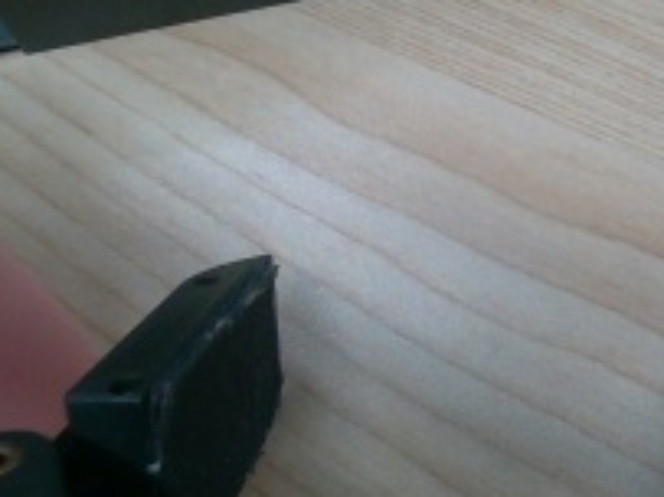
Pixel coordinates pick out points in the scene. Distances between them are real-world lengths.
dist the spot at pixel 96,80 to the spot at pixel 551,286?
roughly 9.4 cm

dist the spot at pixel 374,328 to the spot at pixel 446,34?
roughly 6.4 cm

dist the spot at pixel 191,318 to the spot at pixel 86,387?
roughly 1.5 cm

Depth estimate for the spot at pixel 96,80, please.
roughly 14.4 cm

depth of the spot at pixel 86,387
roughly 6.7 cm

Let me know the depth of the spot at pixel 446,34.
roughly 13.9 cm

